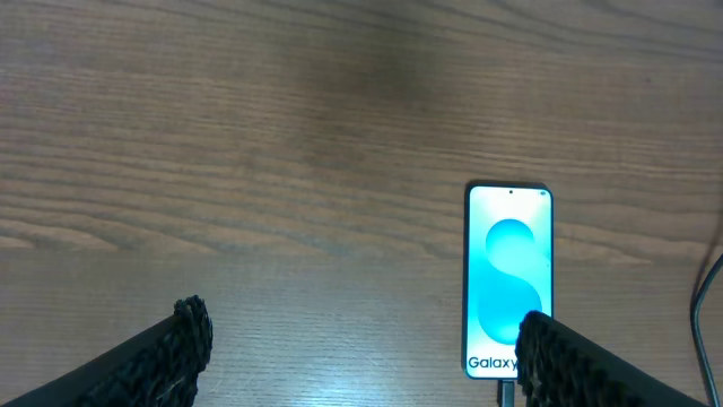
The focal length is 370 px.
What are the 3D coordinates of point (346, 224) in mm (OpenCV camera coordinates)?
(-14, 17, 299)

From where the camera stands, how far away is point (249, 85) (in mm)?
301

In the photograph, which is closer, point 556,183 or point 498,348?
point 498,348

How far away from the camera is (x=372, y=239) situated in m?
0.300

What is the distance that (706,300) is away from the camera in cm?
32.6

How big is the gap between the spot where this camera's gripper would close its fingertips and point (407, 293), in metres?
0.211

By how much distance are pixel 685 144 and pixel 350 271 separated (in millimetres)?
331

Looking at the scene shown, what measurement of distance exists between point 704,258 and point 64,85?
565mm

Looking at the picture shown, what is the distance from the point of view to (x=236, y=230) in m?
0.290

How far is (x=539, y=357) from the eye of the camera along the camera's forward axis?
0.086 metres

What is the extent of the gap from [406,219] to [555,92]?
180mm

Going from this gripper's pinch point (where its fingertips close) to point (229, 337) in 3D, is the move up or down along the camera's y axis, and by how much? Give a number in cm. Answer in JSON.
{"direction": "down", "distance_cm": 6.9}

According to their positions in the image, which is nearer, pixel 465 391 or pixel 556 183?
pixel 465 391

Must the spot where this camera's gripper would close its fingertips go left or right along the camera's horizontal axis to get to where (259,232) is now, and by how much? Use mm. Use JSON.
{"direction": "left", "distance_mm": 82}

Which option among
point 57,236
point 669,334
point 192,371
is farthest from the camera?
point 669,334

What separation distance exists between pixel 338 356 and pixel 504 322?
0.137 meters

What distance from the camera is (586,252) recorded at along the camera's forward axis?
0.319 metres

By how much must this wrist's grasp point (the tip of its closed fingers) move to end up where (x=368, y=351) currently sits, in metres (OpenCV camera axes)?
(0.005, 0.084, 0.197)

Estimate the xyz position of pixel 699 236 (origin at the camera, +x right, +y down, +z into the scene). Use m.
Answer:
(0.306, 0.030, 0.331)

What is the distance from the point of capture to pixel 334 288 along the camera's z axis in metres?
0.294

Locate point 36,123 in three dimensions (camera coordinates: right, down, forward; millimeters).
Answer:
(-254, -62, 281)

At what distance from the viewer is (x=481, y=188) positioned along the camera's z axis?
0.306 metres

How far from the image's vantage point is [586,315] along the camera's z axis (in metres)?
0.314

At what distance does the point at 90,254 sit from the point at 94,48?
164 mm

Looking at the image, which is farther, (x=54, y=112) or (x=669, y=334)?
(x=669, y=334)

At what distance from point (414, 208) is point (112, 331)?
0.251 m

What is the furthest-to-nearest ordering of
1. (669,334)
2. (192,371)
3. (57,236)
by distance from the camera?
1. (669,334)
2. (57,236)
3. (192,371)
